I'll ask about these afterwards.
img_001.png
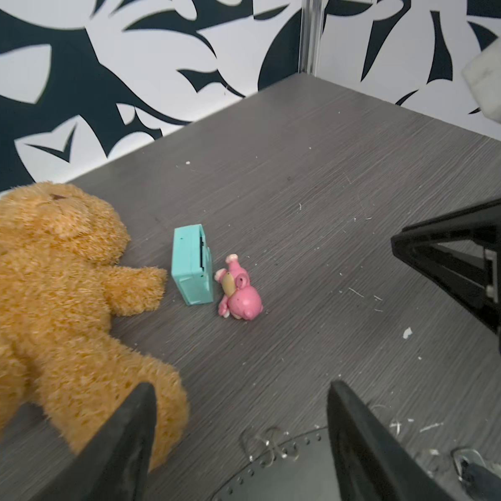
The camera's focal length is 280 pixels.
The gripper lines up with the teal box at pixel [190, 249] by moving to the left.
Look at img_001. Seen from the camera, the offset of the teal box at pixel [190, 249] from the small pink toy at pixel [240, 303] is 50mm left, 49mm up and 11mm forward.
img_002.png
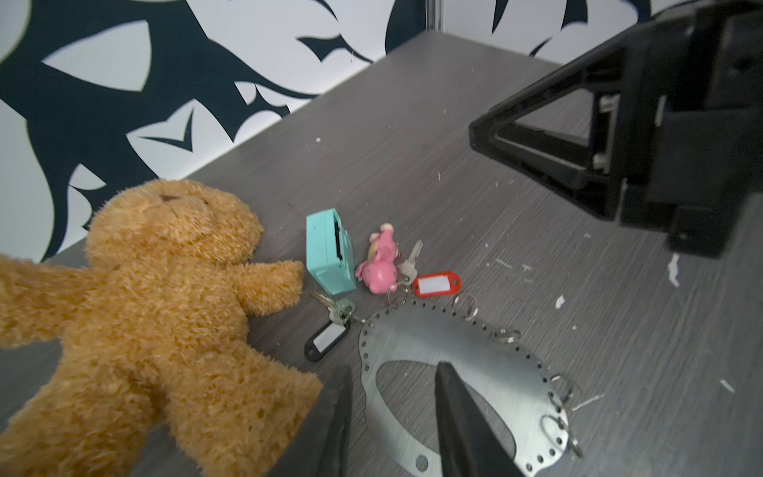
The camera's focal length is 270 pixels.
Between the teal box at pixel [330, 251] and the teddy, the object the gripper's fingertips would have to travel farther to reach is the teddy.
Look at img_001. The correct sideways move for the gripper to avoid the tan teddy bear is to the right.
